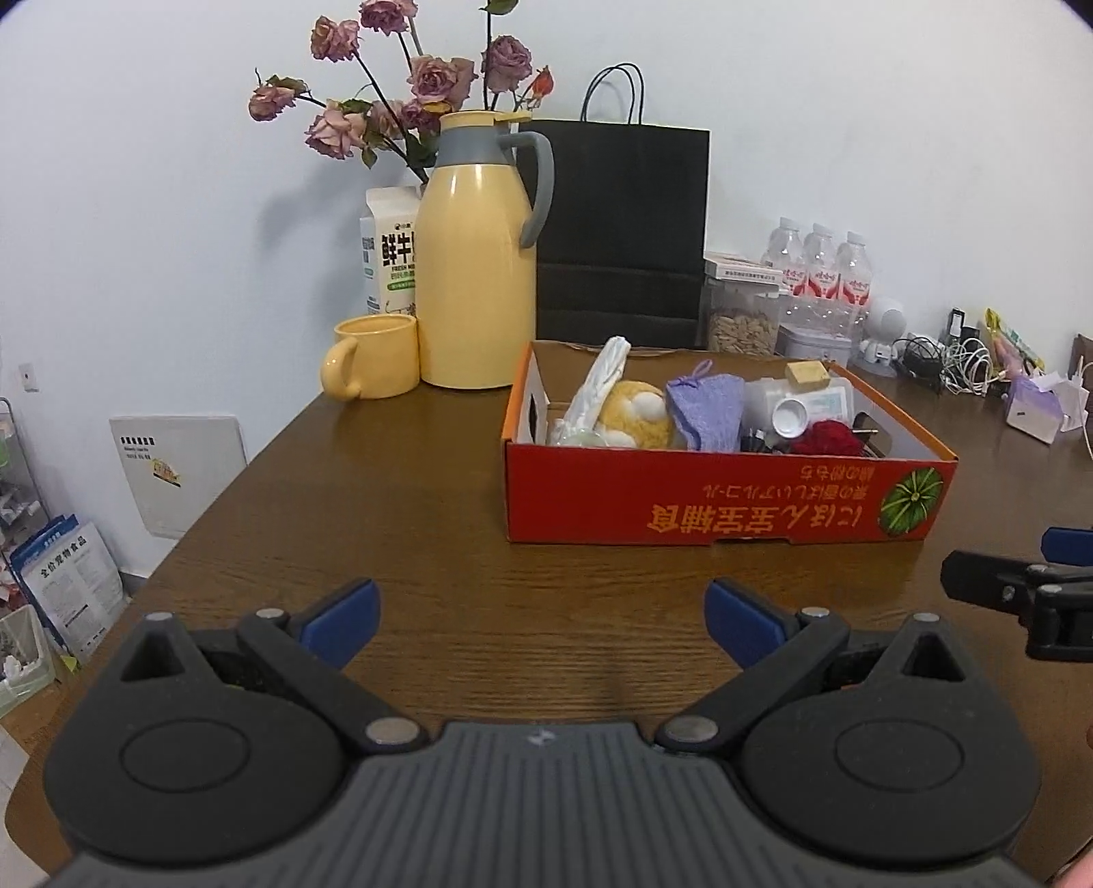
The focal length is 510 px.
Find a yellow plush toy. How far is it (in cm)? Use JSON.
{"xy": [632, 421], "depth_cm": 33.4}
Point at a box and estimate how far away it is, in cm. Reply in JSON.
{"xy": [563, 494], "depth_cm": 29.7}
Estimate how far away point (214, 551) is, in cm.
29.7
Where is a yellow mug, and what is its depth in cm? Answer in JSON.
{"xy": [374, 356], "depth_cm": 51.5}
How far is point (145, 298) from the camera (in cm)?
76.0
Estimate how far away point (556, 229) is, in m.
0.619
